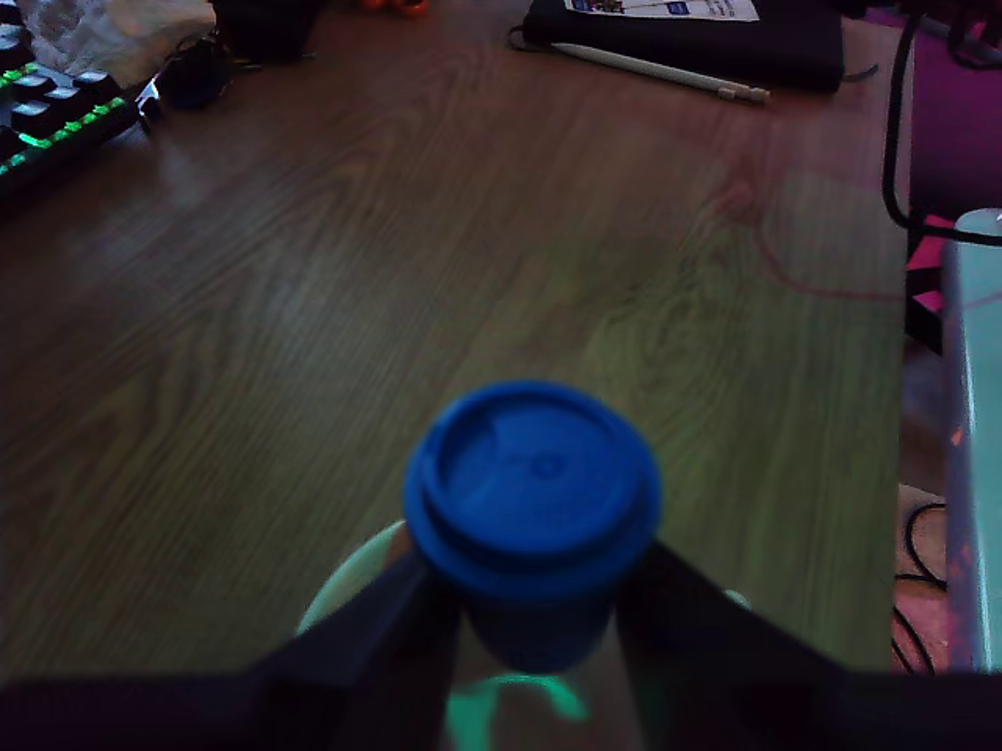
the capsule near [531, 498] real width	3.3 centimeters
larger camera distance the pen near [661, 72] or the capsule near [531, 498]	The pen
